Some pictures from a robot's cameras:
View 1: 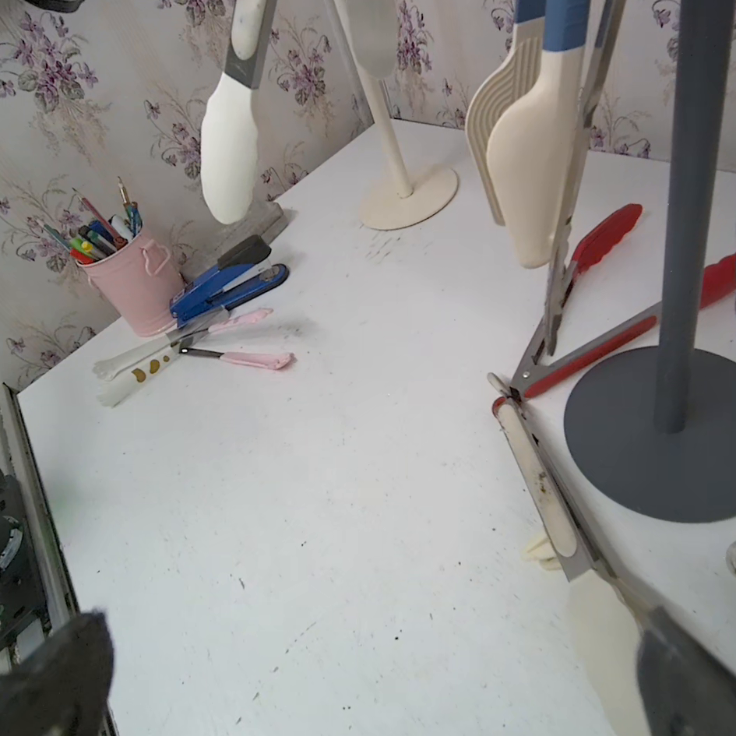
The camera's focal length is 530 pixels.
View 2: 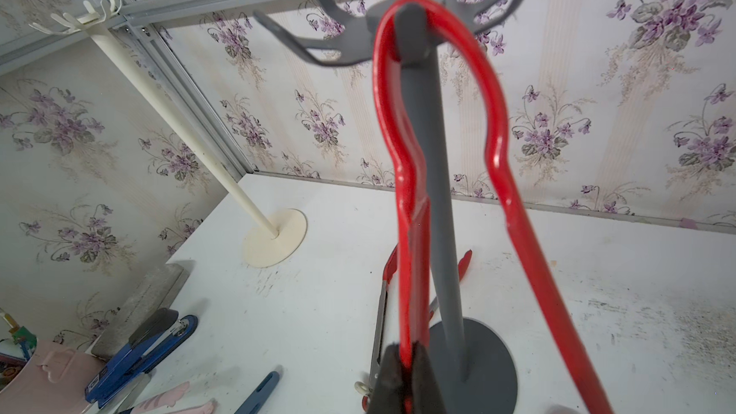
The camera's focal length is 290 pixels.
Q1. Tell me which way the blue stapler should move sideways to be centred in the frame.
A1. right

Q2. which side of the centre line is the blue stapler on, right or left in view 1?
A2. left

